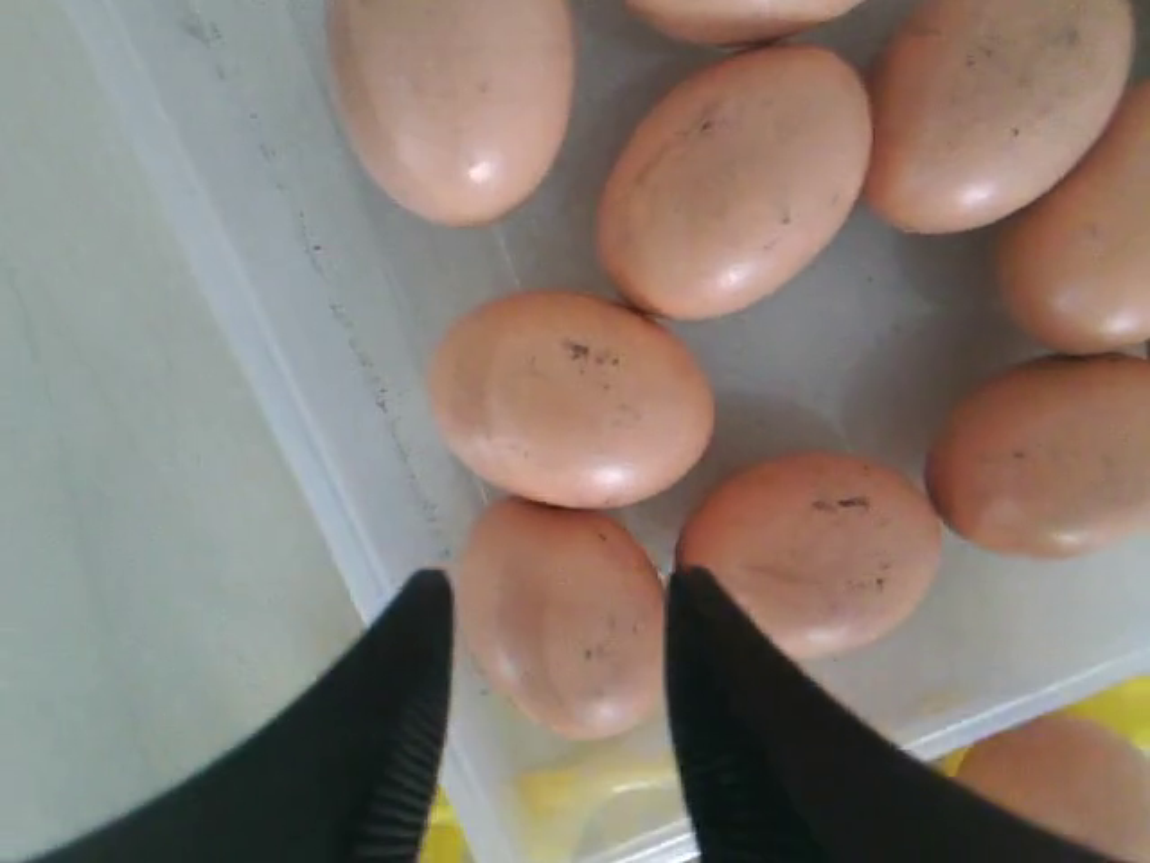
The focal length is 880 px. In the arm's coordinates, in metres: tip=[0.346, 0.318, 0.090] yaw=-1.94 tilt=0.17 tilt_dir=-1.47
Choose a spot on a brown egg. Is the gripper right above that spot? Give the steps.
Brown egg: pixel (737, 180)
Going straight down, the gripper lands at: (527, 494)
Error right in the picture ≈ 0.036 m
Error up in the picture ≈ 0.058 m
Picture right, in the arm's axes = (cos(yaw), sin(yaw)) = (cos(-1.94), sin(-1.94)) = (-0.361, -0.933)
Picture up, in the arm's axes = (-sin(yaw), cos(yaw)) = (0.933, -0.361)
Move = error right · picture right + error up · picture up = 0.036 · (-0.361, -0.933) + 0.058 · (0.933, -0.361) = (0.041, -0.055) m
Target = tip + move = (0.346, 0.318) + (0.041, -0.055) = (0.387, 0.263) m
Distance to move = √(0.041² + (-0.055)²) = 0.069 m
Lined up (within 0.02 m)? 0.069 ≥ 0.02, so no
